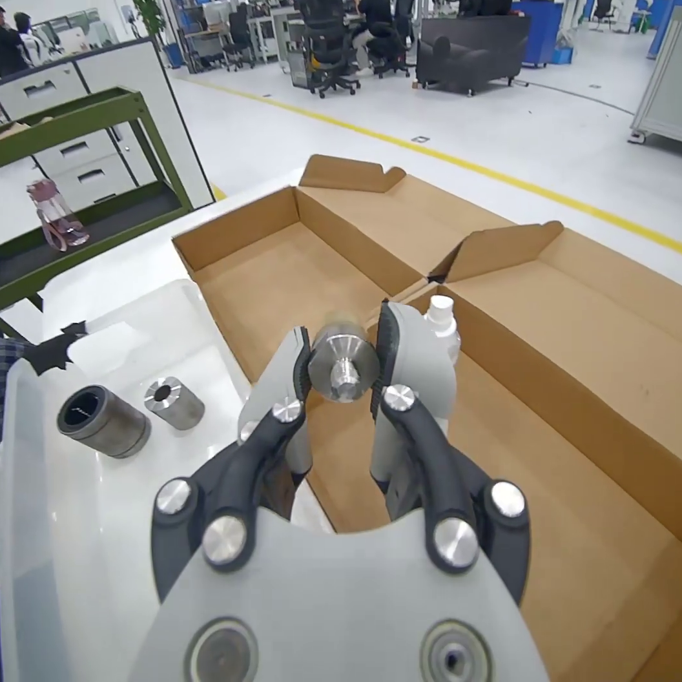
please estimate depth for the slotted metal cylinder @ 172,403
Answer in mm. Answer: It's 298mm away.
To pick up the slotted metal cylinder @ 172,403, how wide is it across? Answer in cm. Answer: Around 3.7cm, I'd say.
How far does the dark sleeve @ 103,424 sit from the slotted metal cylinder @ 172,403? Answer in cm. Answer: Approximately 6.1cm.
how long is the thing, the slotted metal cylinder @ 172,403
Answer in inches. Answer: It comes to about 2.4in.
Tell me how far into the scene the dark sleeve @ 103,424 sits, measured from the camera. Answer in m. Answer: About 0.281m from the camera.
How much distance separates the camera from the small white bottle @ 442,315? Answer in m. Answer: I'd say 0.221m.
